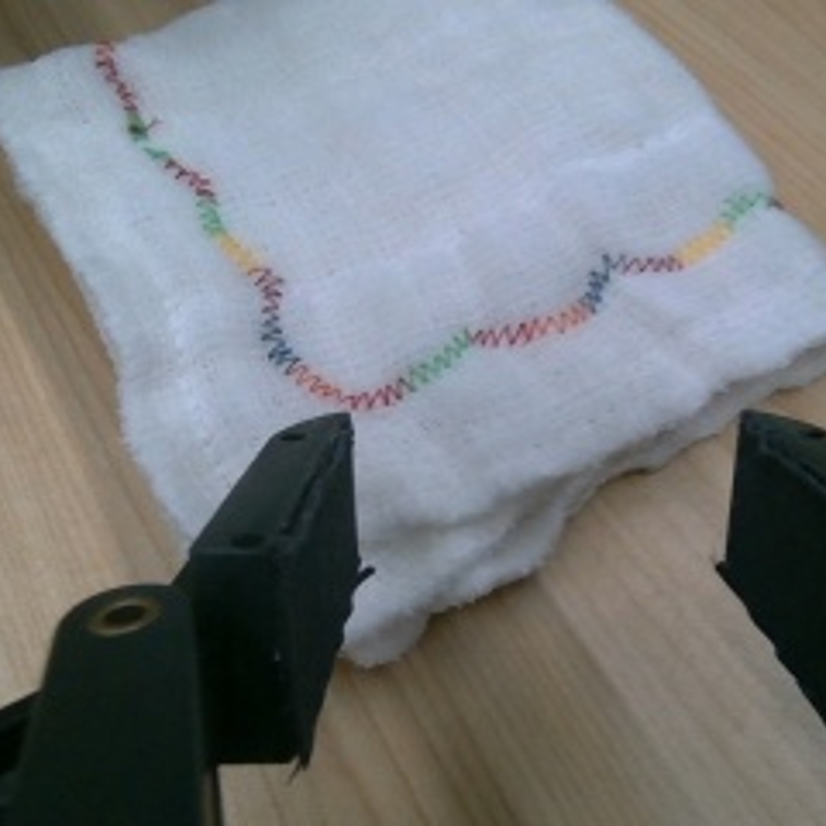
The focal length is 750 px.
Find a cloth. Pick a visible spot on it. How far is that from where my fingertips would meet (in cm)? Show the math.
Where the fingertips would meet: at (539, 456), depth ≈ 11.2 cm
Cloth: at (442, 221), depth ≈ 14.7 cm
Forward = object depth − fingertip depth = 14.7 − 11.2 = 3.5 cm
Right of the fingertips ≈ -1.6 cm
Down from the fingertips ≈ -4.4 cm
Straight-line distance = √(forward² + right² + down²) = √(3.5² + (-1.6)² + (-4.4)²) = 5.8 cm
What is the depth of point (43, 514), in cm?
13.6
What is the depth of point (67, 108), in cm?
15.5
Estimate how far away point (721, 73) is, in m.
0.212
